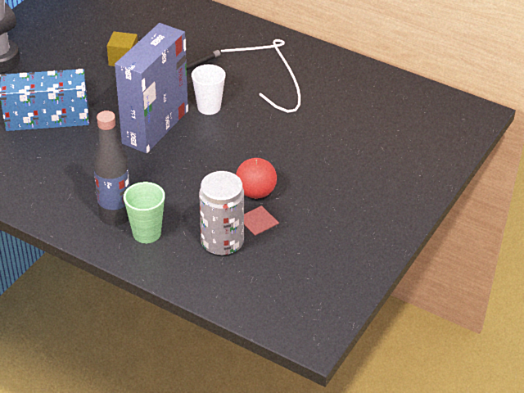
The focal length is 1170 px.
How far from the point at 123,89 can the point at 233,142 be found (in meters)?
0.249

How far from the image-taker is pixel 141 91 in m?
2.164

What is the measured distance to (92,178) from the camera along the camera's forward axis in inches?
87.24

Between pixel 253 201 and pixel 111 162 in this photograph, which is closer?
pixel 111 162

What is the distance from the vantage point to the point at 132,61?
215.8 centimetres

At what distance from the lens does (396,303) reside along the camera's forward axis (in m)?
3.017

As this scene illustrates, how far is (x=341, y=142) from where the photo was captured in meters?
2.300

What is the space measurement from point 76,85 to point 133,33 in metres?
0.328

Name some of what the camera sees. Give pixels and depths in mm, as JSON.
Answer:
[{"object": "jar", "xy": [222, 213], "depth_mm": 1997}, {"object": "box", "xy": [44, 100], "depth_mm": 2271}]

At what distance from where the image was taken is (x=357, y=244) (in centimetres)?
210.0

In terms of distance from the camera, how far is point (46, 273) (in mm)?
3073

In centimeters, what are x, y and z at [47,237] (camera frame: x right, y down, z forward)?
(-38.3, 7.4, 210.0)

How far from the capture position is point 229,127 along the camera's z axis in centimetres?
233.0

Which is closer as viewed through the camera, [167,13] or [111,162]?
[111,162]

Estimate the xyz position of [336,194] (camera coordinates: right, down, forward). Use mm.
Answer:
(138, -4, 2193)

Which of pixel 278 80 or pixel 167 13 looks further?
pixel 167 13

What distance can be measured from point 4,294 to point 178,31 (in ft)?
3.589

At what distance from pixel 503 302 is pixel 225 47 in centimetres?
104.6
